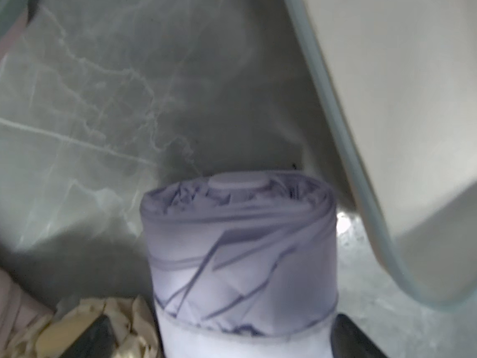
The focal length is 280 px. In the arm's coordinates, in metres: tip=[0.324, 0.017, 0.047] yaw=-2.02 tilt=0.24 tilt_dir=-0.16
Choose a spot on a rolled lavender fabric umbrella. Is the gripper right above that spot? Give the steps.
Rolled lavender fabric umbrella: pixel (237, 257)
Going straight down, the gripper lands at: (215, 330)
Error right in the image ≈ 0.006 m
Error up in the image ≈ 0.026 m
Image right, in the arm's axes = (cos(yaw), sin(yaw)) = (cos(-2.02), sin(-2.02)) = (-0.434, -0.901)
Image up, in the arm's axes = (-sin(yaw), cos(yaw)) = (0.901, -0.434)
Move = error right × image right + error up × image up = 0.006 × (-0.434, -0.901) + 0.026 × (0.901, -0.434) = (0.021, -0.017) m
Goal = tip + move = (0.324, 0.017) + (0.021, -0.017) = (0.345, 0.000) m
Length of the move = √(0.021² + (-0.017)²) = 0.027 m
Lined up (within 0.02 m)? 0.027 ≥ 0.02, so no
